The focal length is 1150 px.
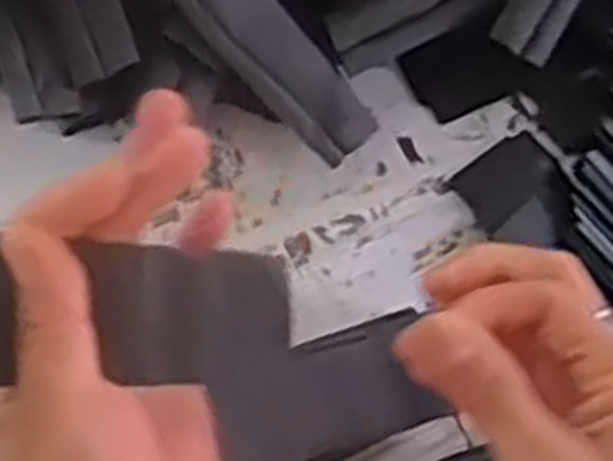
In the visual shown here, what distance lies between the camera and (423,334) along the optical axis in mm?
376

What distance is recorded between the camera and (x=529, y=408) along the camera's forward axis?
1.186 feet

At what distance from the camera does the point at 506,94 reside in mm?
658

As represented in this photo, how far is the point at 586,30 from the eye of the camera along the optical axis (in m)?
0.639

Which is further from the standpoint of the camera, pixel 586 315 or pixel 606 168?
pixel 606 168

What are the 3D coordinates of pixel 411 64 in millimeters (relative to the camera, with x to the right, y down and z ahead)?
(59, -93, 649)

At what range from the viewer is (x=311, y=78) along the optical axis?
1.934ft

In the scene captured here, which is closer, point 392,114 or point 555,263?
point 555,263

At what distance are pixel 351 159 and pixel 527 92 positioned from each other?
0.363 ft

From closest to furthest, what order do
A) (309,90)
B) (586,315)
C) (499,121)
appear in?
1. (586,315)
2. (309,90)
3. (499,121)

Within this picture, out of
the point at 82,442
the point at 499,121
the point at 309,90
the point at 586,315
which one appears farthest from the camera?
the point at 499,121

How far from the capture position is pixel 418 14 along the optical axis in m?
0.607

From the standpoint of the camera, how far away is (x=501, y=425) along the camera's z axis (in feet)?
1.198

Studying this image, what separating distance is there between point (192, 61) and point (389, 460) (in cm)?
22.4

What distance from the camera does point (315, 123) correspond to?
0.596 meters

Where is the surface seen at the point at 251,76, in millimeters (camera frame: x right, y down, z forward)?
(-28, -79, 585)

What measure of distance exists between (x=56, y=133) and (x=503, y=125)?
9.80 inches

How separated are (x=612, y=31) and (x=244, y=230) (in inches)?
9.01

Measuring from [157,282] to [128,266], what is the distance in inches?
0.40

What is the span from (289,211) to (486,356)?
26.2cm

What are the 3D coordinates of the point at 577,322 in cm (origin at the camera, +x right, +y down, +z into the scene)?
(8.7, 2.9, 37.9)

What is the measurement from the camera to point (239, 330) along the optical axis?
0.353 metres
